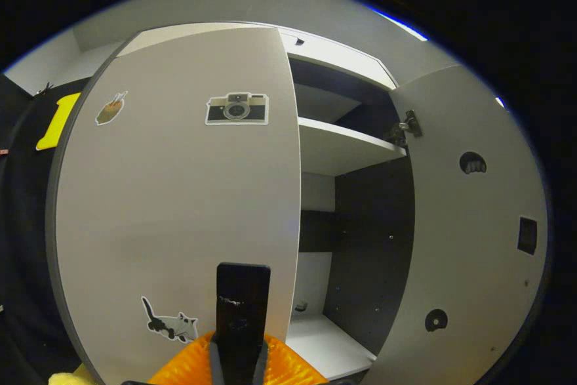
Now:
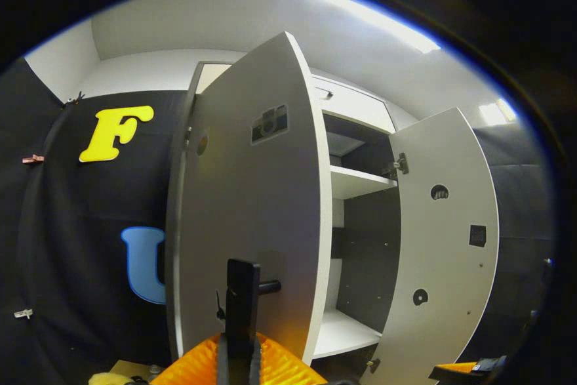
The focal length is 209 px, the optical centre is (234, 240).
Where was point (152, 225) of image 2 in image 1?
hidden
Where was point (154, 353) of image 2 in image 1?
hidden
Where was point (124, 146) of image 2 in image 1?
hidden
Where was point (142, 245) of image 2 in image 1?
hidden
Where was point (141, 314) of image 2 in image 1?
hidden
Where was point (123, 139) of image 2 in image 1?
hidden
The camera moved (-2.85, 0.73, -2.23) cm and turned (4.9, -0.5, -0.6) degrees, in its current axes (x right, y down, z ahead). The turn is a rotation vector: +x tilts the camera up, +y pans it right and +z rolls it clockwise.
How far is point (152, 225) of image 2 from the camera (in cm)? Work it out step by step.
Same point in image 1: hidden, so can't triangulate
Depth ≈ 56.2 cm
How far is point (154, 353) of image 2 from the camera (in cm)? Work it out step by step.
Same point in image 1: hidden, so can't triangulate
Depth ≈ 56.4 cm
